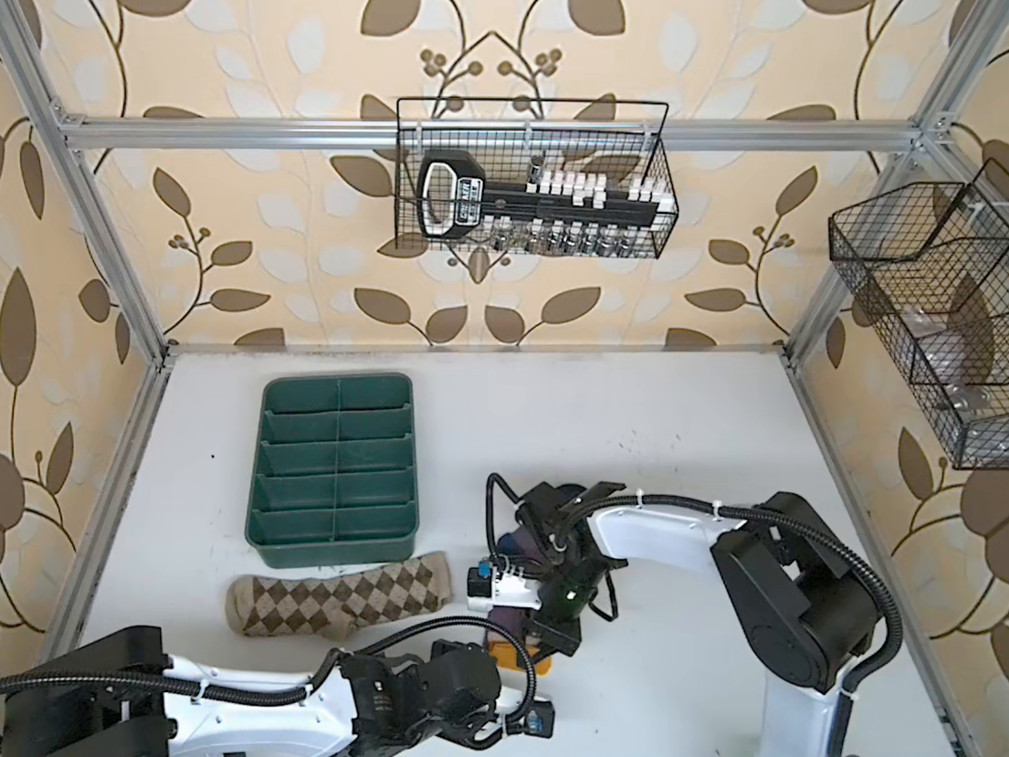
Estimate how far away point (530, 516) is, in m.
0.801
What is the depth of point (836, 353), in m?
1.161
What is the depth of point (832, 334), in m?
1.184
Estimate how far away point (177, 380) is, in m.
1.206
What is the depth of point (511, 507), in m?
0.817
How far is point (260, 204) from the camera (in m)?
1.034
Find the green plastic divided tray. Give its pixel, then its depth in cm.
(333, 480), 97.0 cm
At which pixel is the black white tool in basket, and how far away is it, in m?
(456, 199), 0.851 m
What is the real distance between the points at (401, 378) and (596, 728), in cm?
57.0
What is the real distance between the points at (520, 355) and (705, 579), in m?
0.704
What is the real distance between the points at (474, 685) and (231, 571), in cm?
47.7
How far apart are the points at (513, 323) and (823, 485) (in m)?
0.565
